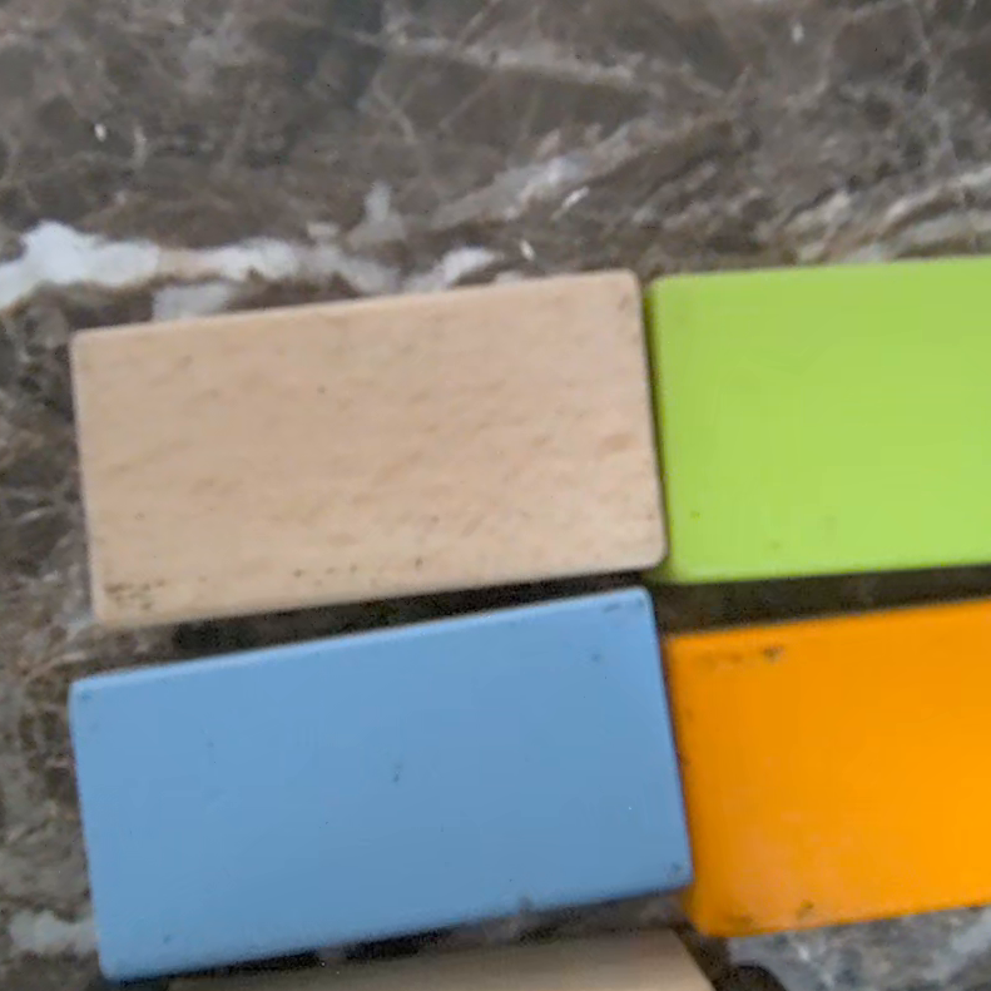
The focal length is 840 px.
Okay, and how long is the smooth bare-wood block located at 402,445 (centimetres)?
Around 5.9 cm.
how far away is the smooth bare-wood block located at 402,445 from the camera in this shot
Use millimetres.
Around 87 mm.
